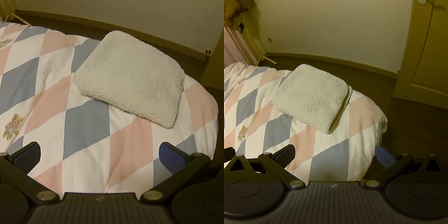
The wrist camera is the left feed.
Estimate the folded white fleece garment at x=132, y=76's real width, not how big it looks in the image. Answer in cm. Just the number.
28.4

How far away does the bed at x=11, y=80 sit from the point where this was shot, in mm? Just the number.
538

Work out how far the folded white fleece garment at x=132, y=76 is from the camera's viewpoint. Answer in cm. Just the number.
47.3

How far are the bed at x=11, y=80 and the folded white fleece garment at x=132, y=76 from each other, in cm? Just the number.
37.9

